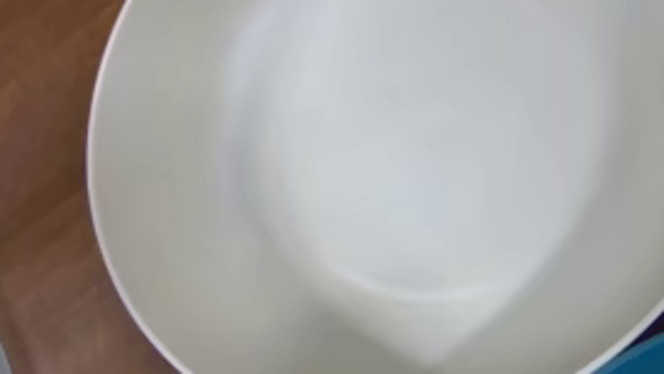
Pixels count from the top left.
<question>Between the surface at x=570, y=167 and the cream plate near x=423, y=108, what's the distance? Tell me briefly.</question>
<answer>Looks like 5.6 centimeters.</answer>
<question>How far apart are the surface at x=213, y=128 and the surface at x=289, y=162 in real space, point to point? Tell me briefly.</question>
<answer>Around 2.8 centimeters.</answer>
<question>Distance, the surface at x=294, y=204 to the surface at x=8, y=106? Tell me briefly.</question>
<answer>Around 14.8 centimeters, point to point.</answer>
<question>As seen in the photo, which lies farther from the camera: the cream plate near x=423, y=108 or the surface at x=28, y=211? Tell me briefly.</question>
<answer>The surface at x=28, y=211 is the farther one.</answer>
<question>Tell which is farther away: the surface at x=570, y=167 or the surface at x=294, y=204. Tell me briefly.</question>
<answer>The surface at x=294, y=204 sits farther back.</answer>
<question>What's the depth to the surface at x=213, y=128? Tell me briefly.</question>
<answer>It's roughly 28.6 centimeters from the lens.</answer>
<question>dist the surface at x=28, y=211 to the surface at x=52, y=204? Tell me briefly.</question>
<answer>Looks like 1.2 centimeters.</answer>
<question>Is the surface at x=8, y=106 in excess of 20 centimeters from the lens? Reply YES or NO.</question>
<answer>YES</answer>
